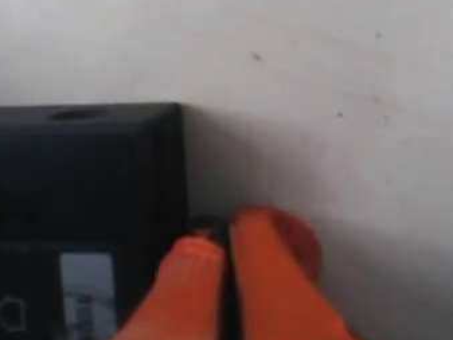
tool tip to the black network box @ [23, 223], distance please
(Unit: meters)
0.038 meters
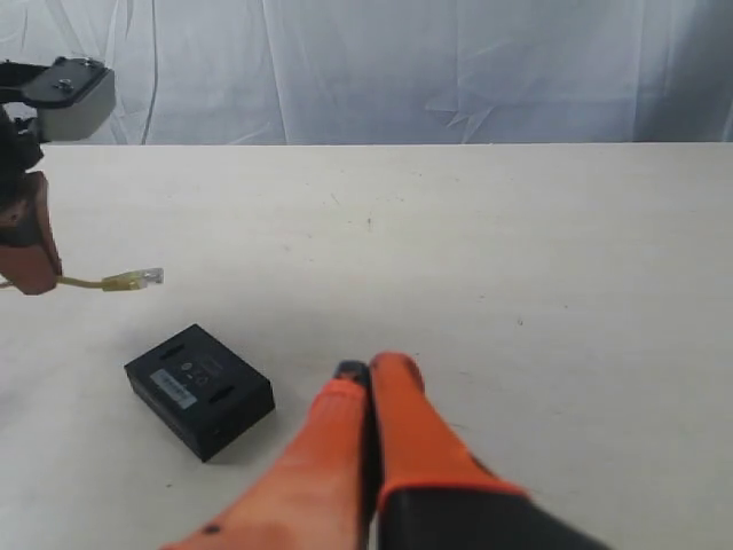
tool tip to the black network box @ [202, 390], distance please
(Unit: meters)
0.248 meters
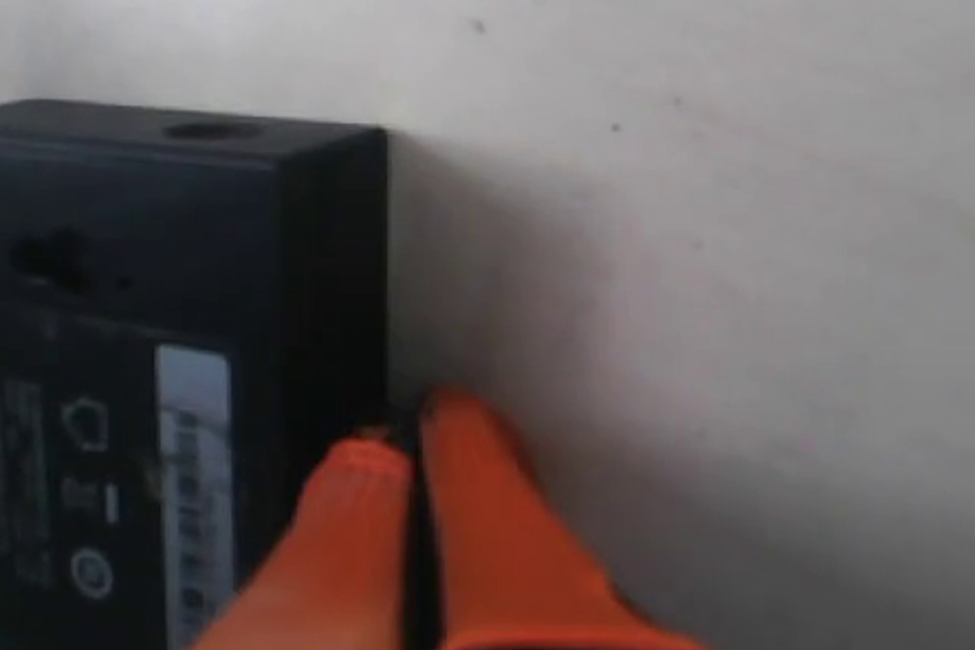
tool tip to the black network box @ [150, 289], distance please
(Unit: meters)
0.038 meters
